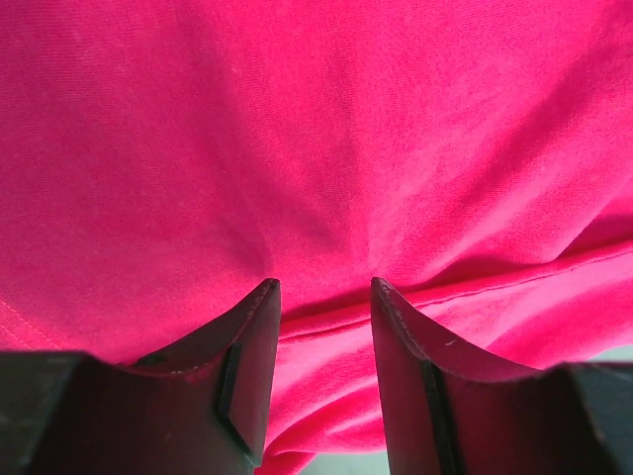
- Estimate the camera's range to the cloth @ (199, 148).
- 0.115 metres
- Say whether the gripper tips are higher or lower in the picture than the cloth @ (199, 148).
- lower
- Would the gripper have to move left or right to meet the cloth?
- left
